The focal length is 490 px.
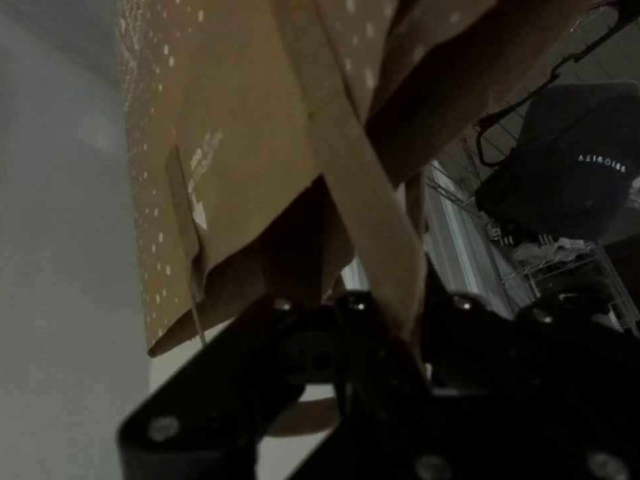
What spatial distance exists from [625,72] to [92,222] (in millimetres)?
798

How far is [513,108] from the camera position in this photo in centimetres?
73.8

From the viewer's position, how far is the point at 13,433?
43.2 centimetres

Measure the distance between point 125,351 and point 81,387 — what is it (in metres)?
0.06

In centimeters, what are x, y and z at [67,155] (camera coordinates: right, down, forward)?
(-30.3, -10.2, 58.4)

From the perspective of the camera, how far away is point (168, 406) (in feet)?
0.29

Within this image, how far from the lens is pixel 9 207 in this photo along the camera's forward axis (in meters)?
0.50

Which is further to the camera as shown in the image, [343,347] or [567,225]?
[567,225]

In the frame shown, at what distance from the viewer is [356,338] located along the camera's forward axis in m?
0.11

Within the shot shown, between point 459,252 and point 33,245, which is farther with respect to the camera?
point 459,252

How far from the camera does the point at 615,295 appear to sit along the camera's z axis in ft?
7.57

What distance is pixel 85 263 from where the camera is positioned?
0.55 m

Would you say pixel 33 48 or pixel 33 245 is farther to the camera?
pixel 33 48

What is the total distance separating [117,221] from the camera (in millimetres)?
607

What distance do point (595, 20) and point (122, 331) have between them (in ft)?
2.33

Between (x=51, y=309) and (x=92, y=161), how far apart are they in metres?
0.20

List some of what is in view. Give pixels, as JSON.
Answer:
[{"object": "paper handle", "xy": [376, 213]}]

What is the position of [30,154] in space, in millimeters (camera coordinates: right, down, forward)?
(-324, -96, 545)
